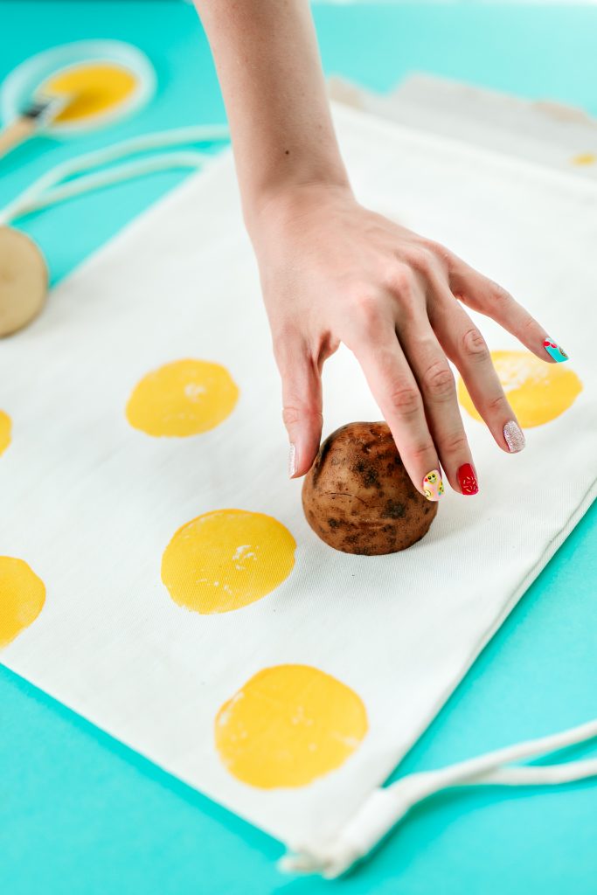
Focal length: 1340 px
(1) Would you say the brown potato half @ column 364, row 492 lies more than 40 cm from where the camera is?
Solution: Yep
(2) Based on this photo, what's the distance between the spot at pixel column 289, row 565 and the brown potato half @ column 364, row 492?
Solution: 5.1 cm
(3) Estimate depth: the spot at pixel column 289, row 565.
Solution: 58.9 cm
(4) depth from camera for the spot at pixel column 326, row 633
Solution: 56.1 cm
